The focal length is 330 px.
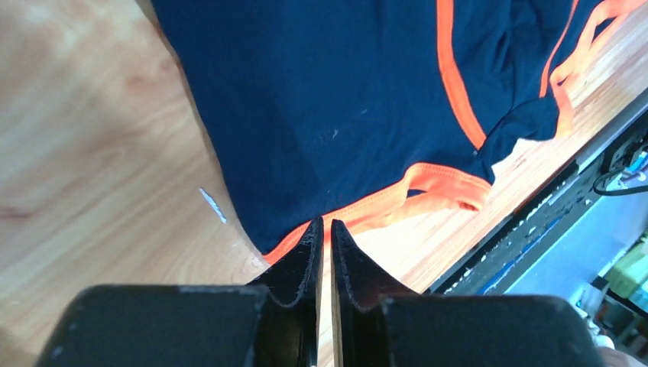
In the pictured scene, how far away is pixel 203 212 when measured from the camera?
146 mm

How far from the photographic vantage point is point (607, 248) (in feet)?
2.15

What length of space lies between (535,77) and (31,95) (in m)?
0.25

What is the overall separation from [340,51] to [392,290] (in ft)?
0.35

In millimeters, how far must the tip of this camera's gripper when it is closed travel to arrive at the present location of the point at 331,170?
34

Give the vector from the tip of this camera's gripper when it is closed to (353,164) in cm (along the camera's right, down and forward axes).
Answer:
(1.4, -2.9, 2.8)

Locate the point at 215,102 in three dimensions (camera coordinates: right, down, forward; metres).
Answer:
(-0.044, -0.032, 0.126)

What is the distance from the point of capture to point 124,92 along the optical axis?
109mm

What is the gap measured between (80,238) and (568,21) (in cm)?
27.7

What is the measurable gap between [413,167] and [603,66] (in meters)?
0.22

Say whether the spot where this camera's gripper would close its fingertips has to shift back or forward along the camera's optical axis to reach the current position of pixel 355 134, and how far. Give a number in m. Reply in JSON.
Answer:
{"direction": "forward", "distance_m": 0.020}

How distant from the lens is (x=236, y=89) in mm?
128

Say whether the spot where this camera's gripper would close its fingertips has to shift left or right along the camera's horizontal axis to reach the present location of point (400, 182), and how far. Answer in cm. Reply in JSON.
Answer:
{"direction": "right", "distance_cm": 4.4}

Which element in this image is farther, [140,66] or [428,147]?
[428,147]

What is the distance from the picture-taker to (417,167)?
7.92 inches

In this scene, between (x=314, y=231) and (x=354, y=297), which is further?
(x=314, y=231)

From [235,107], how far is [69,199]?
0.07m

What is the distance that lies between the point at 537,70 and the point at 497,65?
0.04 metres

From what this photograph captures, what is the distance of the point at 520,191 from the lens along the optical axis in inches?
12.36

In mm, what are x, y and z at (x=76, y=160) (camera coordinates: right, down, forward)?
(-86, -9, 111)

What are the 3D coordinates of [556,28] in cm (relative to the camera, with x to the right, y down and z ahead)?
(13.5, -9.4, 19.4)

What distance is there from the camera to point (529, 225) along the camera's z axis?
1.220 feet

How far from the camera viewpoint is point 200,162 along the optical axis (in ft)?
0.44

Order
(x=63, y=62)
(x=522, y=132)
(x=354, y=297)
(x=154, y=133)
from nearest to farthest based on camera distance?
1. (x=354, y=297)
2. (x=63, y=62)
3. (x=154, y=133)
4. (x=522, y=132)

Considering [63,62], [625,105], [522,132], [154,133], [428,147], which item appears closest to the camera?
[63,62]

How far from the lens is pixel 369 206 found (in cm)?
19.5
